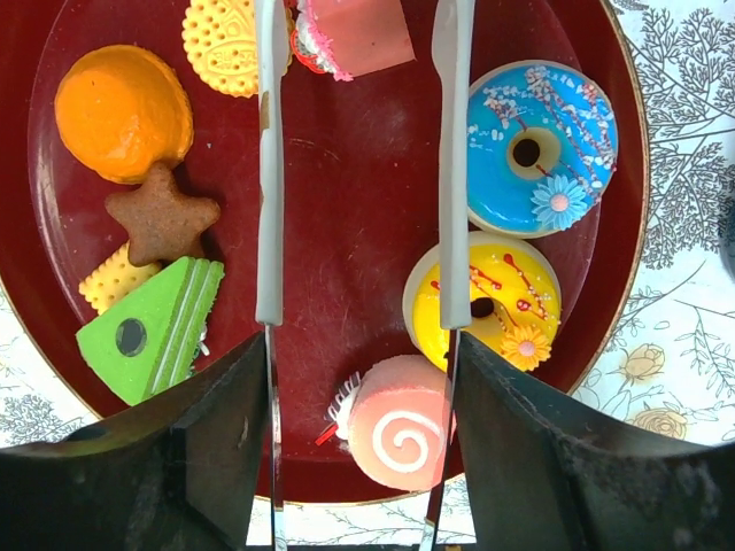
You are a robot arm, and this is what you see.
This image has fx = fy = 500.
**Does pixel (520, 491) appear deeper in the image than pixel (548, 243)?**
No.

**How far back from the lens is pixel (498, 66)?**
20.8cm.

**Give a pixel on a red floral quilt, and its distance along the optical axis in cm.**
No red floral quilt in view.

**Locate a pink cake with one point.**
(361, 28)

